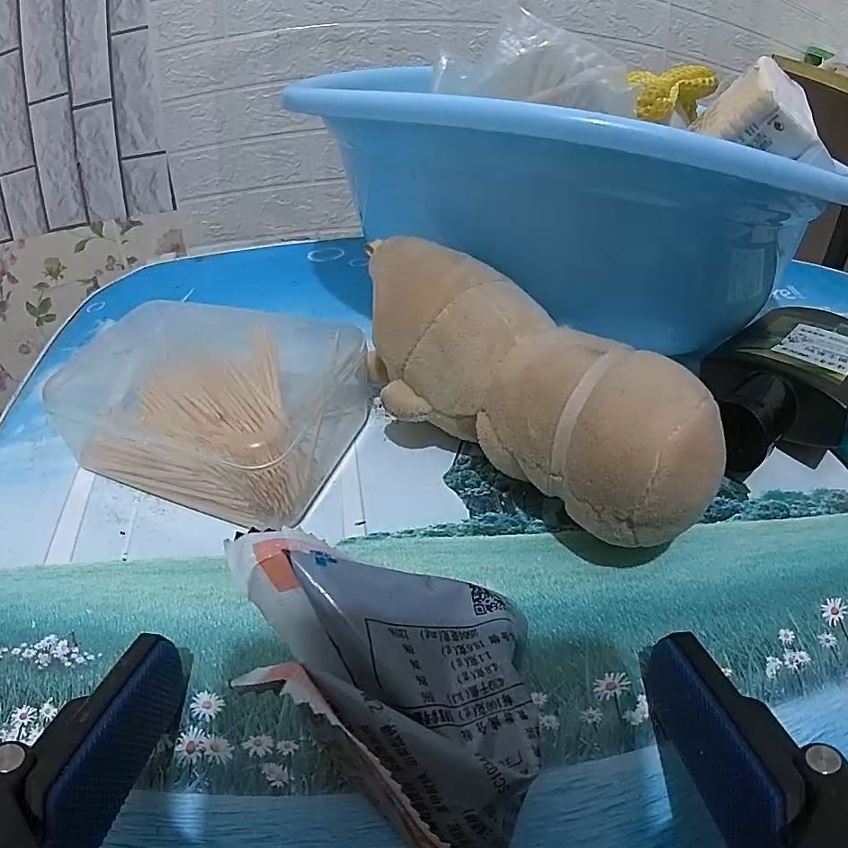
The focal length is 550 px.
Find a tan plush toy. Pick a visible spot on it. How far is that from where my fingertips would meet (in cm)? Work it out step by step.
Where the fingertips would meet: at (412, 622), depth ≈ 13.1 cm
Tan plush toy: at (611, 427), depth ≈ 10.9 cm
Forward = object depth − fingertip depth = 10.9 − 13.1 = -2.2 cm
Right of the fingertips ≈ 4.1 cm
Down from the fingertips ≈ -4.5 cm
Straight-line distance = √(forward² + right² + down²) = √((-2.2)² + 4.1² + (-4.5)²) = 6.5 cm
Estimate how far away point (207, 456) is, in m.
0.13
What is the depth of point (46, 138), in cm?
54.3
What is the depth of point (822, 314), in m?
0.19
